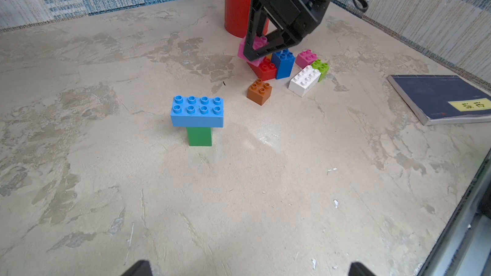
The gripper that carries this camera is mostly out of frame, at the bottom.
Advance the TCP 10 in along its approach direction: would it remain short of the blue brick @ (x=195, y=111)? no
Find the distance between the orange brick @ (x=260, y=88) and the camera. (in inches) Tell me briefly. Close to 13.4 in.
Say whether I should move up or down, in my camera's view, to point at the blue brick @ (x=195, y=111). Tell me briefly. Move the hand up.
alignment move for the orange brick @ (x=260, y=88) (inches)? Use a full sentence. The move is 0.5 in to the right and 1.0 in up.
